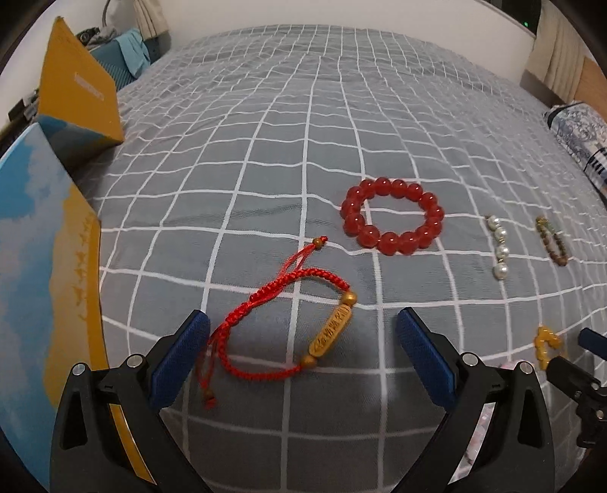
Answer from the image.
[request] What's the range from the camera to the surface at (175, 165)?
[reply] Estimated at 18.8 centimeters.
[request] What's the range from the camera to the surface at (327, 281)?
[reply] Estimated at 12.7 centimeters.
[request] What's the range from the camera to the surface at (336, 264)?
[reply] Estimated at 13.4 centimeters.
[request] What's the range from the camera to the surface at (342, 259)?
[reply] Estimated at 13.6 centimeters.
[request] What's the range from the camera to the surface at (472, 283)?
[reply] Estimated at 12.2 centimeters.
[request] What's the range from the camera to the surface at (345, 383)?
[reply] Estimated at 10.0 centimeters.
